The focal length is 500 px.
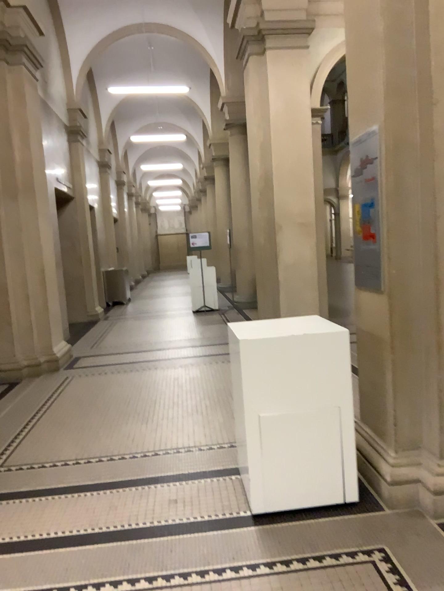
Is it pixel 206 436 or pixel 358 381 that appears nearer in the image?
pixel 358 381

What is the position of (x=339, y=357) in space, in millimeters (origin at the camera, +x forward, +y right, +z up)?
(2678, 633, -347)

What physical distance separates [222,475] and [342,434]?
0.93 m

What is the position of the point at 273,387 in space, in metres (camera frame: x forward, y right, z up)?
(2.64, 0.27, -0.50)

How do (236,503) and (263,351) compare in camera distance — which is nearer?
(263,351)

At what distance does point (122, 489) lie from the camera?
3.12 meters

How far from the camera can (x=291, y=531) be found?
8.41 feet

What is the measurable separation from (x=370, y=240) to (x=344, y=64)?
45.4 inches

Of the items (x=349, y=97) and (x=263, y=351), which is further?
(x=349, y=97)

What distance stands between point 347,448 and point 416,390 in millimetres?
497

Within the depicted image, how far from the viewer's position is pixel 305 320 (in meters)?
2.87

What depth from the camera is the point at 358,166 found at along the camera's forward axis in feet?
9.20

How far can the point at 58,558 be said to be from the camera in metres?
2.46

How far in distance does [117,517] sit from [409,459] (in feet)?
5.50

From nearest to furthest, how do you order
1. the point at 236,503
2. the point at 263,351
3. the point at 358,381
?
the point at 263,351, the point at 236,503, the point at 358,381

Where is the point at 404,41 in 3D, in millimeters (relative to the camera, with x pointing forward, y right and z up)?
(2537, 931, 1294)

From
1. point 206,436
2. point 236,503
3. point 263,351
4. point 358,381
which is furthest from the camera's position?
point 206,436

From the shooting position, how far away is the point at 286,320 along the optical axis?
9.50ft

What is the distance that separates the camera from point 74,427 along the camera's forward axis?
4.27m

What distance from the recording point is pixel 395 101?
2.61 metres

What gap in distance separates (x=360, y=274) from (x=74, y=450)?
8.21 ft

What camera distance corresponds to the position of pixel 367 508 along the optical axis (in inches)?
108

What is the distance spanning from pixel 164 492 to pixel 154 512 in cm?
24
